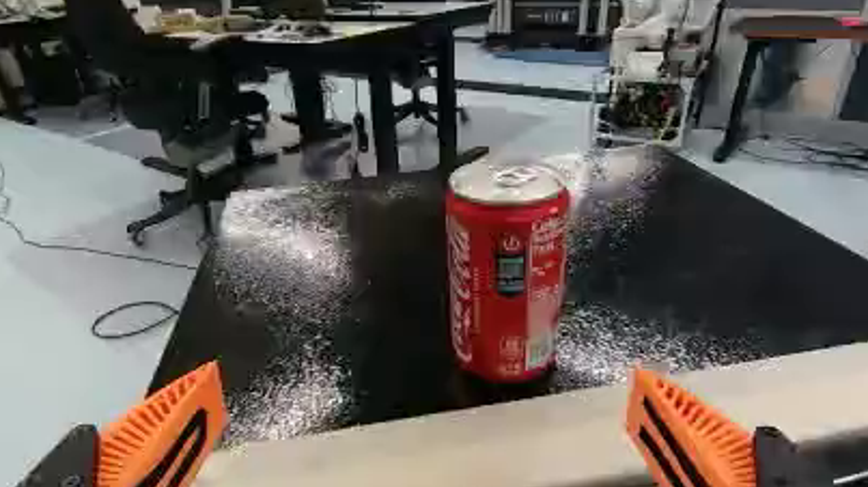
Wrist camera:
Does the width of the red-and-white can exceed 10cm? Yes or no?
no
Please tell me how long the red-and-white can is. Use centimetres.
11.0
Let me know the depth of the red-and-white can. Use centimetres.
22.8
